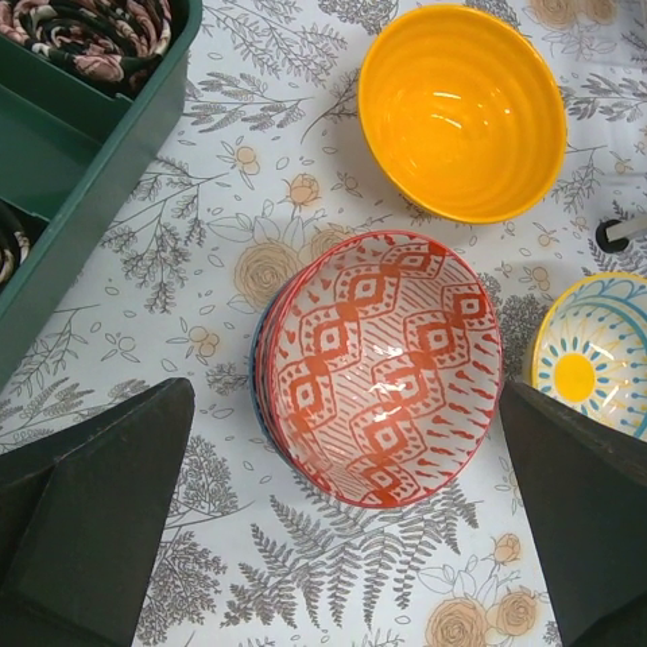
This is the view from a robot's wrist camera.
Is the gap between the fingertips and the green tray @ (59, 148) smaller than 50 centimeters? yes
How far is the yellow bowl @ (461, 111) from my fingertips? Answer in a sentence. The separation between the fingertips and the yellow bowl @ (461, 111) measures 24.3 centimeters.
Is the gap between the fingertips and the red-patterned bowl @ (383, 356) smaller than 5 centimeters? no
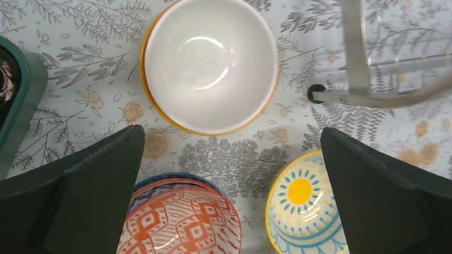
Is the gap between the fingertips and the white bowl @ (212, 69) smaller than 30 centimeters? yes
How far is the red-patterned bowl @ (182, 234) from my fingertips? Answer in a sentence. The separation between the fingertips and the red-patterned bowl @ (182, 234) measures 18.2 centimeters.
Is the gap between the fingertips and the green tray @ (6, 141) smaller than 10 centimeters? no
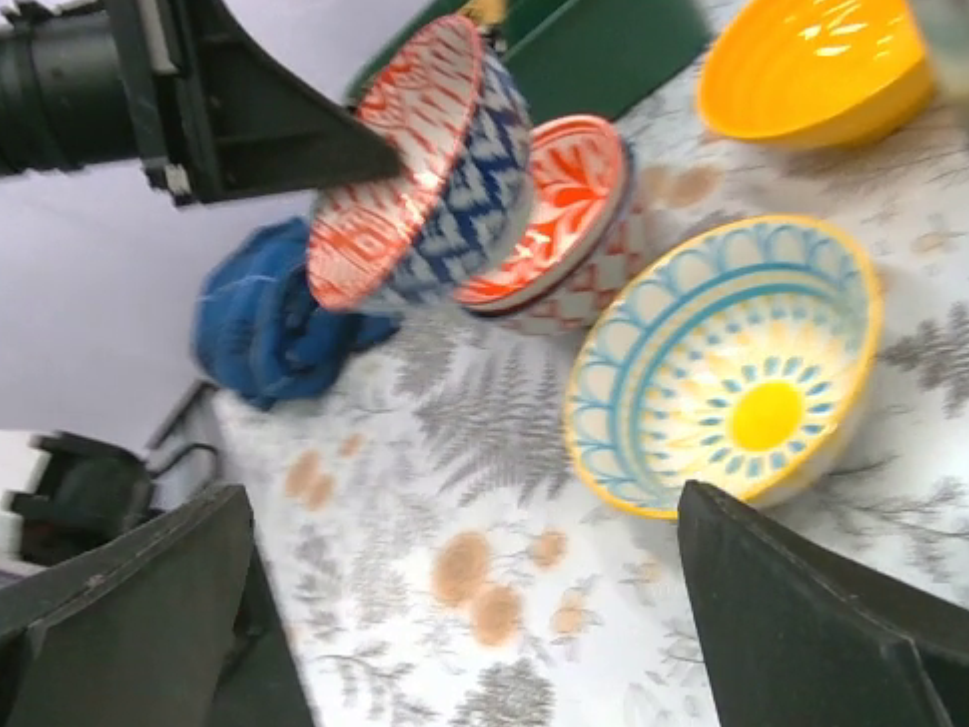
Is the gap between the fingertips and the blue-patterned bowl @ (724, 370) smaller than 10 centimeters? no
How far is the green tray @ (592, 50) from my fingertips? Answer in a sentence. The separation between the fingertips and the green tray @ (592, 50) measures 40.9 centimeters.
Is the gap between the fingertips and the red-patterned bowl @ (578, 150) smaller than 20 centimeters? no
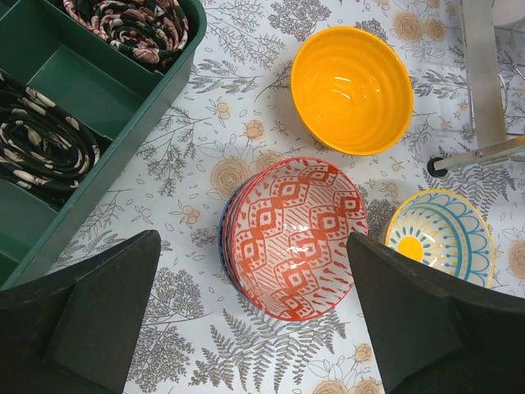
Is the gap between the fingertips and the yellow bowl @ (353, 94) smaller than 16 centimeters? no
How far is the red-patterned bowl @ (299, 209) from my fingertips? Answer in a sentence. The separation between the fingertips and the red-patterned bowl @ (299, 209) measures 13.4 centimeters.
